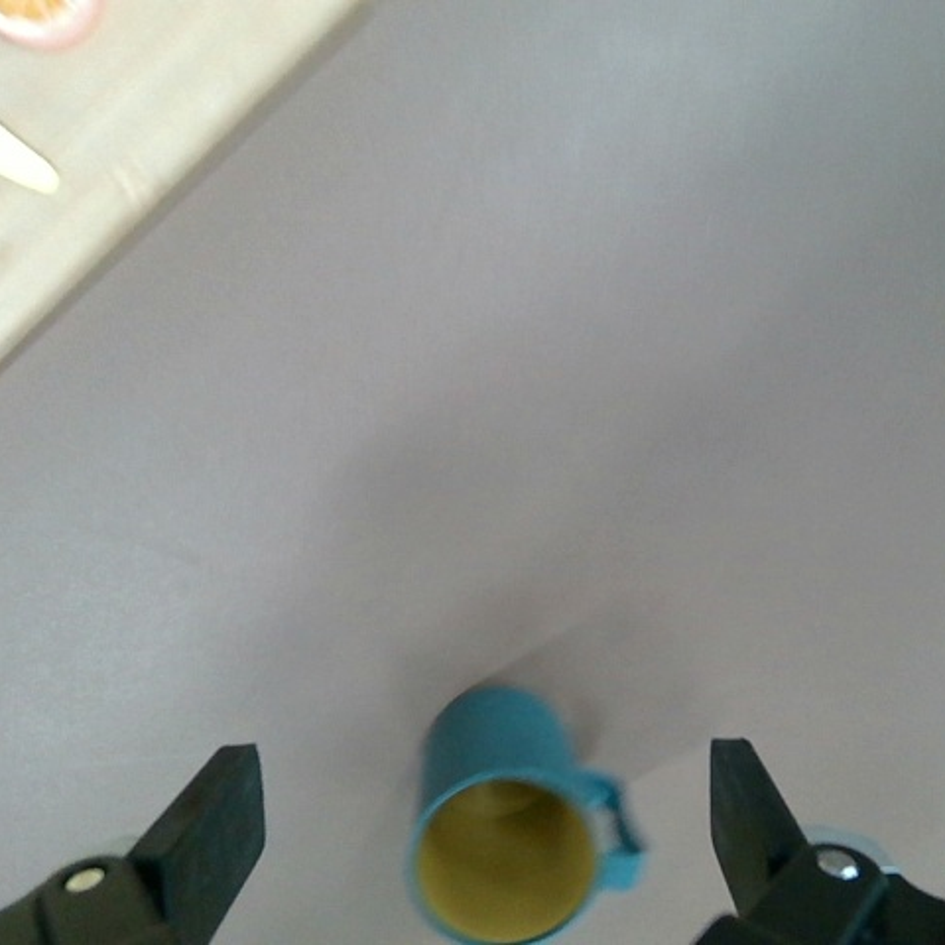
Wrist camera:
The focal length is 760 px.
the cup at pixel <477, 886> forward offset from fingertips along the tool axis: 16.6 cm
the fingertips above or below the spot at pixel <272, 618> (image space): below
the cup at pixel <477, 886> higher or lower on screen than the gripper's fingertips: lower
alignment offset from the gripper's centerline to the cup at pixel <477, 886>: 1.4 cm left, then 14.8 cm down
